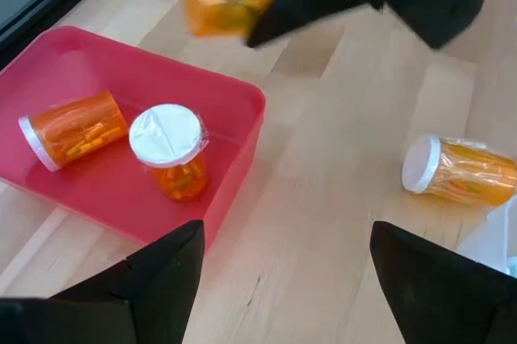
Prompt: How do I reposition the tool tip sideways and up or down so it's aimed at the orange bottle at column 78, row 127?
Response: 15 cm left / 1 cm up

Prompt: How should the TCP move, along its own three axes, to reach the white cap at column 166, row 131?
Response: 7 cm left / 2 cm up / 11 cm forward

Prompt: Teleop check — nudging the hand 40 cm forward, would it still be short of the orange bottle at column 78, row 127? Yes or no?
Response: No

